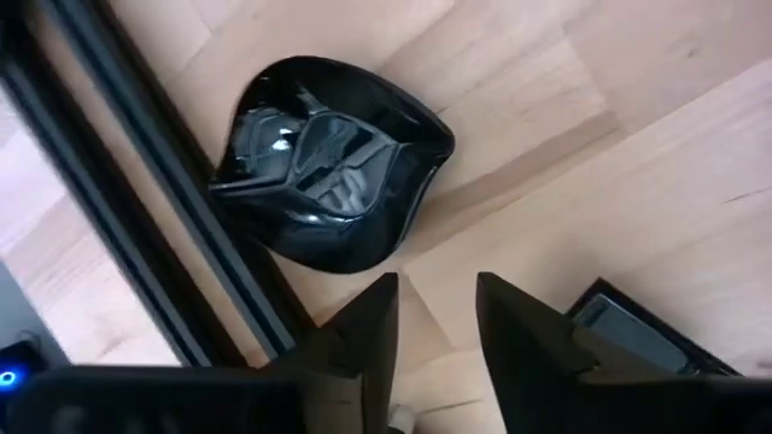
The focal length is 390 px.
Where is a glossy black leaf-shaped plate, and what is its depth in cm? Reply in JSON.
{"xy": [332, 163], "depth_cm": 14.9}
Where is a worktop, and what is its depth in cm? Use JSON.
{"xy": [626, 145], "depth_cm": 14.8}
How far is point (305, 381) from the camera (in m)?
0.046
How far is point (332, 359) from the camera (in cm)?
6.2
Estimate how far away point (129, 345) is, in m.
0.247
